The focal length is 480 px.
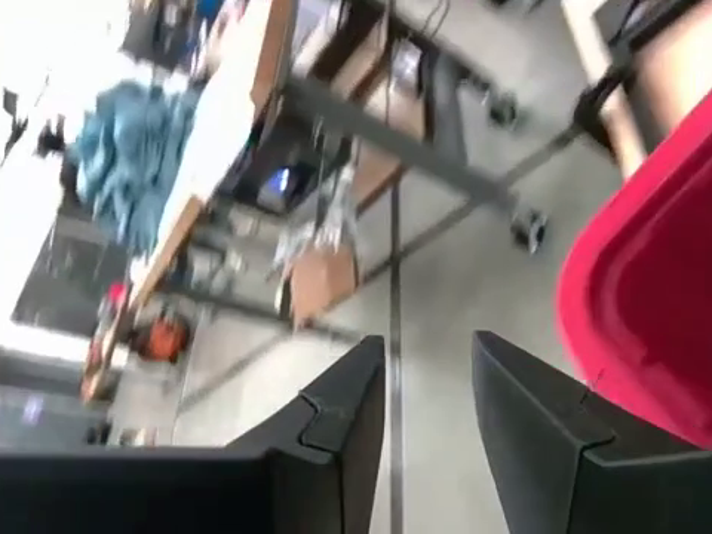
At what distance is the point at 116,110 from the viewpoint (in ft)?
5.055

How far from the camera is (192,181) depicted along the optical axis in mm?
1314

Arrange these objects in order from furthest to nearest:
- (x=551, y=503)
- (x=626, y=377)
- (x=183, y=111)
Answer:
1. (x=183, y=111)
2. (x=626, y=377)
3. (x=551, y=503)

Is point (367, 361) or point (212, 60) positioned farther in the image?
point (212, 60)

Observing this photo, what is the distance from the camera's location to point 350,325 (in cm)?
239.0

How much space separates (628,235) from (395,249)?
205.2 centimetres

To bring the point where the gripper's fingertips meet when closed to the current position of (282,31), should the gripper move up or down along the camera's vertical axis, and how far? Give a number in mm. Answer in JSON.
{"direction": "up", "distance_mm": 560}

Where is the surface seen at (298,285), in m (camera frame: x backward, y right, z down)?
(-2.067, -0.239, 0.079)

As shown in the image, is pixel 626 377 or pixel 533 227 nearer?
pixel 626 377

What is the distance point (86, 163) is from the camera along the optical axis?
1.582m

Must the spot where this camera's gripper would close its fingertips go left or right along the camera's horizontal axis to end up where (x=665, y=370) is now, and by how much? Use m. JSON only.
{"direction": "right", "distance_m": 0.114}

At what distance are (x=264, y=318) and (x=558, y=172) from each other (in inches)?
52.00

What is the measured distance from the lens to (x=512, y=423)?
0.079m

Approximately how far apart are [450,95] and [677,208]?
1532 millimetres

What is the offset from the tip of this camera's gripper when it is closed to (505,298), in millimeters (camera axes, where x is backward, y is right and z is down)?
(-1462, 480, 86)

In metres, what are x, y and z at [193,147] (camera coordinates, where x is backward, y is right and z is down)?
(-1.463, -0.480, -0.355)

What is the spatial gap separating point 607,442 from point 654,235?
0.180 metres

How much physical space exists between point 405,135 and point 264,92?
1.327ft

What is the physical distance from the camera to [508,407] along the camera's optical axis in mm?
81

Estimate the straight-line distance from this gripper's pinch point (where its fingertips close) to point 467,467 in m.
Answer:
1.540

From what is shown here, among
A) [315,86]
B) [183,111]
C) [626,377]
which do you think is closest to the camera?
[626,377]

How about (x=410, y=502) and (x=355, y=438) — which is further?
(x=410, y=502)

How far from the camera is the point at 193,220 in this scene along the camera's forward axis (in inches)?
53.89

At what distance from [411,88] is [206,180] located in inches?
29.38

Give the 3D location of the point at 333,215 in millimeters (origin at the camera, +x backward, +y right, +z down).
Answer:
(-1876, -86, -197)

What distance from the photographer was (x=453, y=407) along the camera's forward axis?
1.620 m

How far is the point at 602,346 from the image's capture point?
19.8 centimetres
